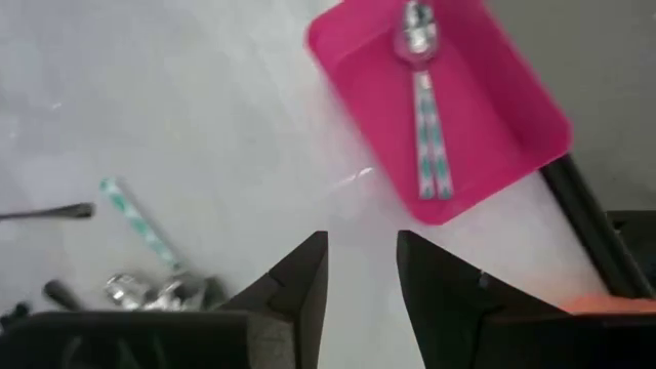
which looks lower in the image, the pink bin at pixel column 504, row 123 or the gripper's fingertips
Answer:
the gripper's fingertips
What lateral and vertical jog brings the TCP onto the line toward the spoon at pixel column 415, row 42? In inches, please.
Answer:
right: 2.6 inches / up: 2.9 inches
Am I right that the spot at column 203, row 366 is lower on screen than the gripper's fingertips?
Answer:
yes
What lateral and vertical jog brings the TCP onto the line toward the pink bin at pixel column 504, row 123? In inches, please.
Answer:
right: 5.7 inches / up: 0.2 inches
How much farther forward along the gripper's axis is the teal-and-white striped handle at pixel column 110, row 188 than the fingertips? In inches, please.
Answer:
9.0 inches
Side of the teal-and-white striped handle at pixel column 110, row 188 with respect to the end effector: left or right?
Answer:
left
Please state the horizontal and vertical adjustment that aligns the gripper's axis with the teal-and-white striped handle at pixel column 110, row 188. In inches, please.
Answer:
left: 9.6 inches / down: 2.7 inches
